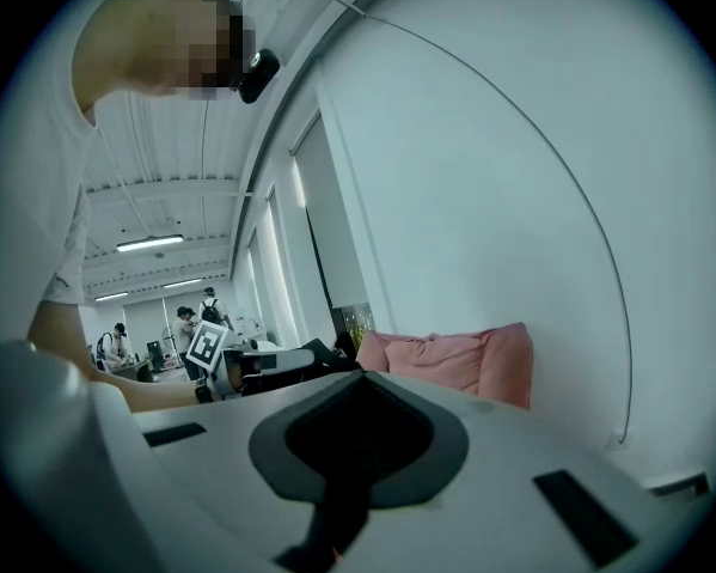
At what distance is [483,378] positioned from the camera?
1.382 ft

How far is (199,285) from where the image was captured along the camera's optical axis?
3749 millimetres

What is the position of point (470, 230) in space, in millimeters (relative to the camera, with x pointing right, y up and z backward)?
(334, 169, -471)

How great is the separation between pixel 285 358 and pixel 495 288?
55.1 cm

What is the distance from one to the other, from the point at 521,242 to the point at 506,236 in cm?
4.5

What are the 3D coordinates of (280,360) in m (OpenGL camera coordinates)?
(-0.109, -0.103, -0.231)

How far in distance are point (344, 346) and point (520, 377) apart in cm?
134.5

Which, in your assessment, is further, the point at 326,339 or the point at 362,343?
the point at 326,339

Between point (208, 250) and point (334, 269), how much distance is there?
382.1 cm

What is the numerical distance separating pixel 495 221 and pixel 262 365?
0.62 m

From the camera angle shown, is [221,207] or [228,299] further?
[228,299]

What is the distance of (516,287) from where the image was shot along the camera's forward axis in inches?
15.58

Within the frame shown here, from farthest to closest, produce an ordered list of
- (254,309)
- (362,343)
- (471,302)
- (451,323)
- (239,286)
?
(239,286)
(254,309)
(362,343)
(451,323)
(471,302)

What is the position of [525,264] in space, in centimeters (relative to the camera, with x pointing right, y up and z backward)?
(44.4, 5.8, -37.0)

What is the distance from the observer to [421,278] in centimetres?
63.2

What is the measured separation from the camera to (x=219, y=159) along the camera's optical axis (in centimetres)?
159.1

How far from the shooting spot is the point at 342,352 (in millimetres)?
1412

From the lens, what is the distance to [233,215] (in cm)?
281.9

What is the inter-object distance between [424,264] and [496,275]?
0.791 feet

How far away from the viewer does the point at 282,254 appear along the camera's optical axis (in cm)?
208.8

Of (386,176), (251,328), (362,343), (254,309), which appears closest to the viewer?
(386,176)

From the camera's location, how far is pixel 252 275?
353.9 cm

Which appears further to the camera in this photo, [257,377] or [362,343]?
[362,343]
